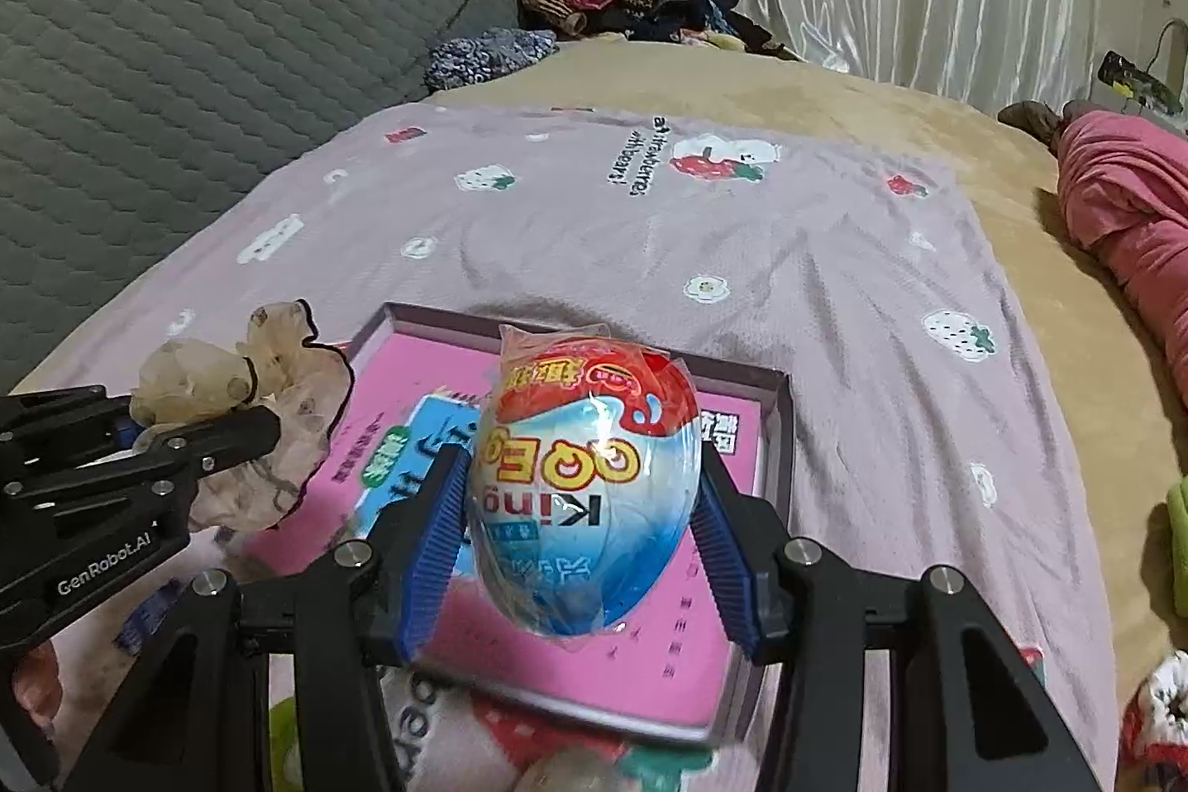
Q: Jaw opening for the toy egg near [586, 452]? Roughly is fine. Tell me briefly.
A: About 0.05 metres, judging by the image.
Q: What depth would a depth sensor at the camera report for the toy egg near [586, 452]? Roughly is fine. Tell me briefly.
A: Approximately 0.09 metres.
